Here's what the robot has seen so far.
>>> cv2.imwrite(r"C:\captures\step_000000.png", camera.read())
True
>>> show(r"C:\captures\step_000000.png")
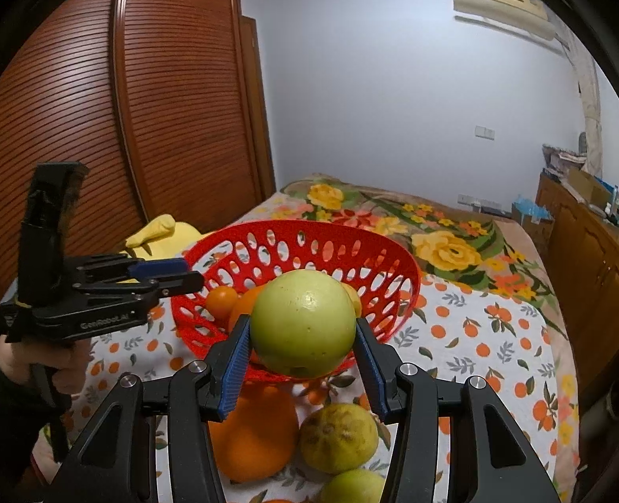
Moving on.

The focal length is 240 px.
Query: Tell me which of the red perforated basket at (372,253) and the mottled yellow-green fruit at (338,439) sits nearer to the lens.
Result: mottled yellow-green fruit
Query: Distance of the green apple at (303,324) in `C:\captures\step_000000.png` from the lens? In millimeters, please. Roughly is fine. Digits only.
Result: 97
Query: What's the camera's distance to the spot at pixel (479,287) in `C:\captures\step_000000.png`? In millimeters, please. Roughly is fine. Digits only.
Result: 674
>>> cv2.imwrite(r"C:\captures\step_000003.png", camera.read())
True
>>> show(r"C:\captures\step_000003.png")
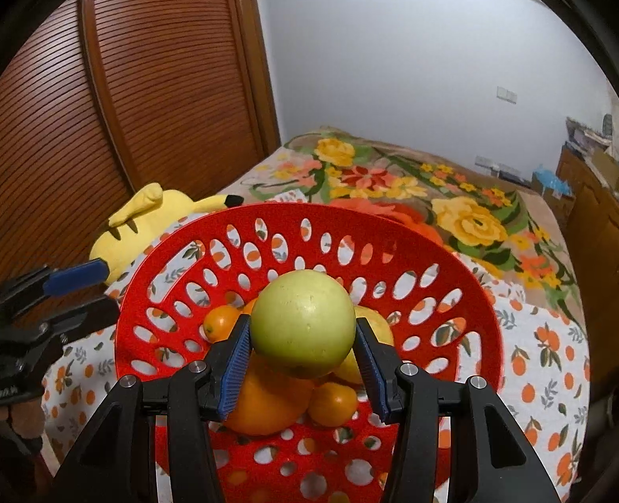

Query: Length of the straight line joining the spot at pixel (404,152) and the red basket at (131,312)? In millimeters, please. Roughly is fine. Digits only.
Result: 1268
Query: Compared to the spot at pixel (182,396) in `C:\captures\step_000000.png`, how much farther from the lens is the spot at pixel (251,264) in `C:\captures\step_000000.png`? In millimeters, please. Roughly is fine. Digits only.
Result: 263
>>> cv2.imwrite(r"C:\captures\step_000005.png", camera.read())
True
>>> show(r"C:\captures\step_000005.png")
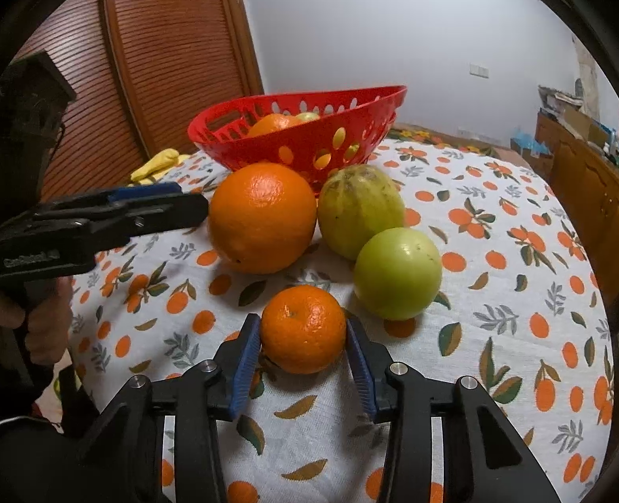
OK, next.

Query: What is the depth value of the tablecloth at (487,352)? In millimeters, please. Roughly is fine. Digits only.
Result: 109
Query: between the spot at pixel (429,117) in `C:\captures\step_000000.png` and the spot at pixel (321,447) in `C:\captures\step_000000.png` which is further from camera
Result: spot at pixel (429,117) in `C:\captures\step_000000.png`
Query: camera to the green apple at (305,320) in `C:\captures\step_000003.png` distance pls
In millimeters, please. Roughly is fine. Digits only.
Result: 97
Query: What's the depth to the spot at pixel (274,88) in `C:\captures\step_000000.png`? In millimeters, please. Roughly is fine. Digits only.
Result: 1924
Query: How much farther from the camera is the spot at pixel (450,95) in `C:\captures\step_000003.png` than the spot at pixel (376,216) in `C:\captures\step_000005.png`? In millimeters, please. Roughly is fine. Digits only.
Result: 1155
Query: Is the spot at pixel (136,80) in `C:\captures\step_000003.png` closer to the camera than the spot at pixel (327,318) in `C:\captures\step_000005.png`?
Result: No.
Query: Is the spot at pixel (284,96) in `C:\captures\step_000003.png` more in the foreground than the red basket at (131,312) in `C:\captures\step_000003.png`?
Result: No.
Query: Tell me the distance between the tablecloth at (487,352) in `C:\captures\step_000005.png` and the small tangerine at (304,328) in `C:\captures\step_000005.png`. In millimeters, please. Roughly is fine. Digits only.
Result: 113
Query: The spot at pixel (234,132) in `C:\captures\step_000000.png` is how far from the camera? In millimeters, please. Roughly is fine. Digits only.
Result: 1113
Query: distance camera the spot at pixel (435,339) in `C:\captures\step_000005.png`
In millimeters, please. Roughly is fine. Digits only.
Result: 124
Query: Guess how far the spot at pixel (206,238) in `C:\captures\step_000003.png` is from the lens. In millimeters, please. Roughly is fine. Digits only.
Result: 204
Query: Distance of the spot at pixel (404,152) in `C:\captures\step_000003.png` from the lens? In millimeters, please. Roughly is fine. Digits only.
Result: 1104
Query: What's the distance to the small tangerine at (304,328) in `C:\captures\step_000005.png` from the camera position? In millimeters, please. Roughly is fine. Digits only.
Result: 104
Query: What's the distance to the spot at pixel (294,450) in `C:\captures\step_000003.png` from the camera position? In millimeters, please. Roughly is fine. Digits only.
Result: 132
